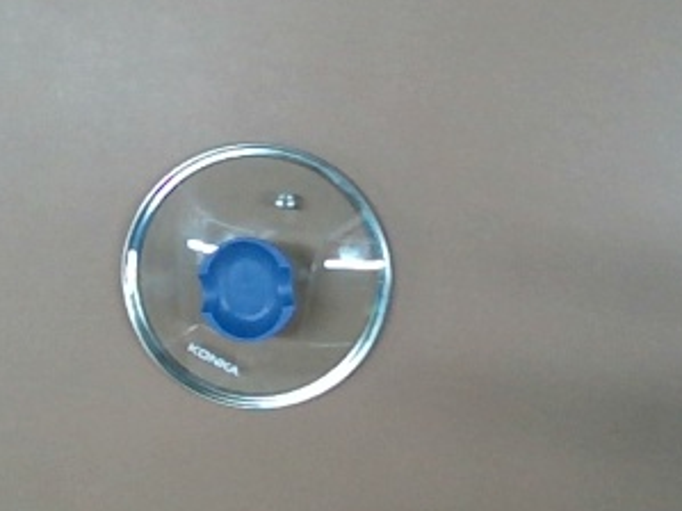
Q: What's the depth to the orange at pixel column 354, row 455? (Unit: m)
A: Orange not found
Q: distance camera the lid at pixel column 249, row 290
(Unit: m)
A: 0.522 metres
Q: Estimate the camera's range to pixel column 268, row 51. (Unit: m)
A: 0.560 metres
